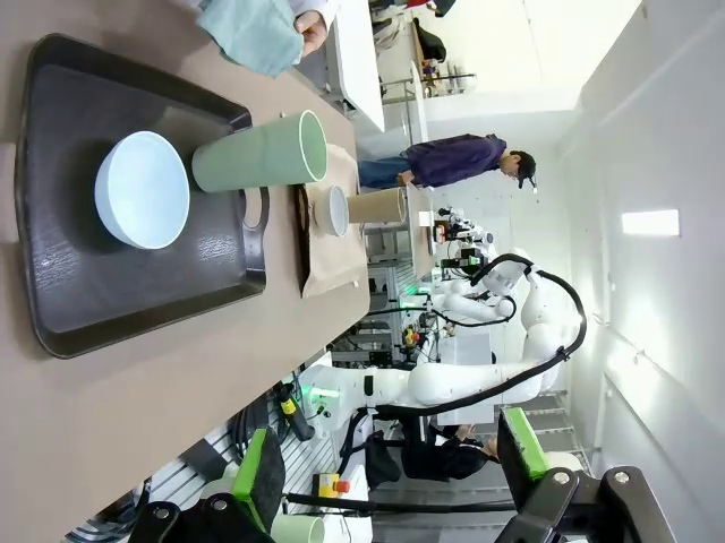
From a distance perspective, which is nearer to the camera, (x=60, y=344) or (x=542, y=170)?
(x=60, y=344)

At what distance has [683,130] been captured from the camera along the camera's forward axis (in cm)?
221.2

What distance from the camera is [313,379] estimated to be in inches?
45.64

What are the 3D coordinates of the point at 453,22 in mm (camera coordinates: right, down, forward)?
(1356, -3545, 4754)

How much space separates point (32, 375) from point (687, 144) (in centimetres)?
352.3

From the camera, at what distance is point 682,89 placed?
2.10m

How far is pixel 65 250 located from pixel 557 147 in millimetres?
6026

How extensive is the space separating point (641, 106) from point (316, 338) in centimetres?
362.9

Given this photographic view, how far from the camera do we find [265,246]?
2.477ft

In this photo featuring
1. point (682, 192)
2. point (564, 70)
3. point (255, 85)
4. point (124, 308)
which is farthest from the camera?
point (564, 70)

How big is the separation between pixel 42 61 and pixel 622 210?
4.43 metres

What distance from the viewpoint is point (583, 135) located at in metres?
4.27

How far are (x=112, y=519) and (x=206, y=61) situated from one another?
69.8cm

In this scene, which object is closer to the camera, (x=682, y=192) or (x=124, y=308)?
(x=124, y=308)

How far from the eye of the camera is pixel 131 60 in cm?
37.3

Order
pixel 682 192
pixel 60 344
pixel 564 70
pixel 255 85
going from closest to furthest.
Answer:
pixel 60 344 < pixel 255 85 < pixel 682 192 < pixel 564 70

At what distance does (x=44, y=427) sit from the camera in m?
0.27

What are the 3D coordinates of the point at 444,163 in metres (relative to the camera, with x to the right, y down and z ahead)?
(0.629, -0.820, 2.755)

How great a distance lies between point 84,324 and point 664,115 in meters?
3.73

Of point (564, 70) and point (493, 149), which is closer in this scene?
point (493, 149)

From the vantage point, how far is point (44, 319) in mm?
282

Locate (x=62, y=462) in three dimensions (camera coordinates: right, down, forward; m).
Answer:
(-0.269, 0.167, 0.284)

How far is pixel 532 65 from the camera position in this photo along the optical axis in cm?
450.4
